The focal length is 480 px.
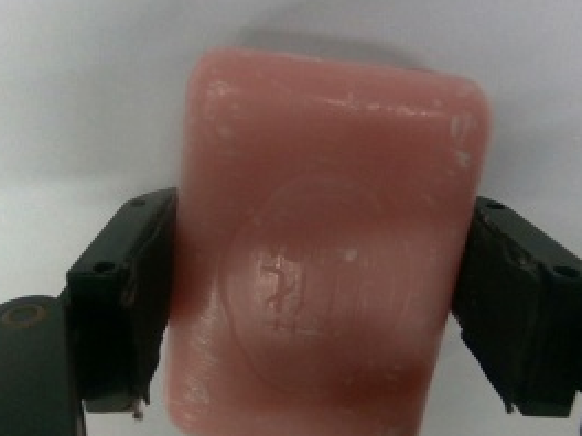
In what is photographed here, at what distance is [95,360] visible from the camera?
6.7 centimetres

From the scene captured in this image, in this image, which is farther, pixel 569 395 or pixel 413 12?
pixel 413 12

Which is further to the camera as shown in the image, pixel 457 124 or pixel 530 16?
pixel 530 16

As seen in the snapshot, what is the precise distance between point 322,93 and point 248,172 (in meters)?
0.02

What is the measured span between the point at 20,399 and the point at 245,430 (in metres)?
0.04

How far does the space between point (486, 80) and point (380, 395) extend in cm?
7.0

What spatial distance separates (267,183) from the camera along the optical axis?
0.235ft

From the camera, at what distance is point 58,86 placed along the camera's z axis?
0.345 ft

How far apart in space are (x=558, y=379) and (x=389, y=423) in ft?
0.09

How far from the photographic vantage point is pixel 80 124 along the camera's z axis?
0.11 meters

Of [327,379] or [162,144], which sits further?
[162,144]

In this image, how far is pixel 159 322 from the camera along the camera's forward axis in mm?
78

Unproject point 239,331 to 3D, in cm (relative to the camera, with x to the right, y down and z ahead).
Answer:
(-0.9, 1.8, 7.8)

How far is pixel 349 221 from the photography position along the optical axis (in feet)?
0.24

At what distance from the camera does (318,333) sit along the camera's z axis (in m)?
0.08

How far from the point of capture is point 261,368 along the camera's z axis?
80mm

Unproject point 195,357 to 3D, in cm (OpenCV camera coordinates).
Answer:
(-1.6, 2.3, 8.0)

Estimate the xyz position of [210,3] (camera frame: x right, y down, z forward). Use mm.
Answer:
(-17, -46, 101)

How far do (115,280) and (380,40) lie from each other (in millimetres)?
75

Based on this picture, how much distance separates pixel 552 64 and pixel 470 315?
6.0cm

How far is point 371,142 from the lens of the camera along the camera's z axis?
7.1 centimetres
